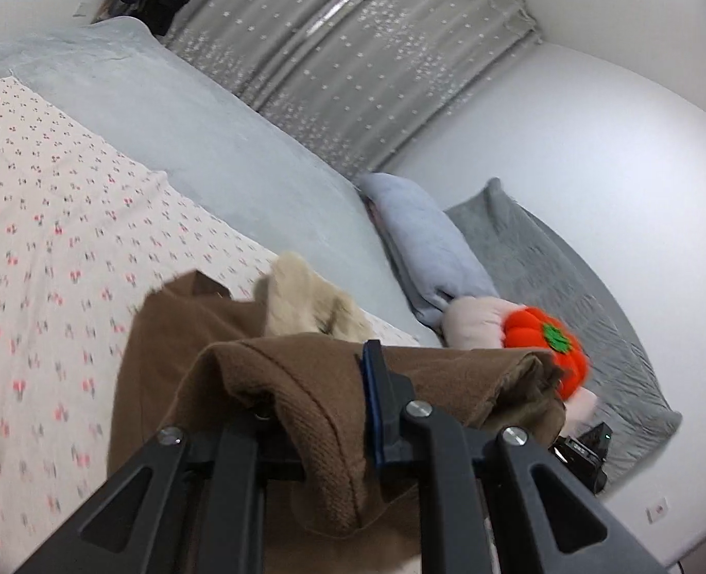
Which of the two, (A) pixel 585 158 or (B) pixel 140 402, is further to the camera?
(A) pixel 585 158

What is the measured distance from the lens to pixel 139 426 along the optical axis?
0.189 m

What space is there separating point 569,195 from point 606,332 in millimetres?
774

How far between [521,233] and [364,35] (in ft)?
5.256

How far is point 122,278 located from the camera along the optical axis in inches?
10.78

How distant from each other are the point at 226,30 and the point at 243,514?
2.330 metres

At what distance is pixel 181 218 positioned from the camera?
404 mm

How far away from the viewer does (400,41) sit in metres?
1.660

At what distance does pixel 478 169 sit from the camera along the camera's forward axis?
1.803m

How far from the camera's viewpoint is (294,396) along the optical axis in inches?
3.13

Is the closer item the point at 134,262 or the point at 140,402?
the point at 140,402

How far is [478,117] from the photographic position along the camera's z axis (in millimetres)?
1922

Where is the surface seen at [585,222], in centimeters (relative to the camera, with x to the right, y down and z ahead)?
(113.5, -29.9, 120.8)

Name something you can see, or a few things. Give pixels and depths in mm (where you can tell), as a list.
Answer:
- folded blue blanket (432, 249): 962 mm
- cream fleece collar (302, 299): 420 mm
- cherry-print sheet (35, 232)
- grey-blue bedspread (189, 134): 557 mm
- large brown coat (189, 356)
- grey curtain (348, 57): 1715 mm

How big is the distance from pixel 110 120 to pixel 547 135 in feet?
6.712

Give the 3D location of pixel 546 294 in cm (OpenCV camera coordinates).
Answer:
(79.9, 3.8, 113.0)

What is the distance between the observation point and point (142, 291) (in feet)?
0.944

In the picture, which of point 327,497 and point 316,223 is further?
point 316,223
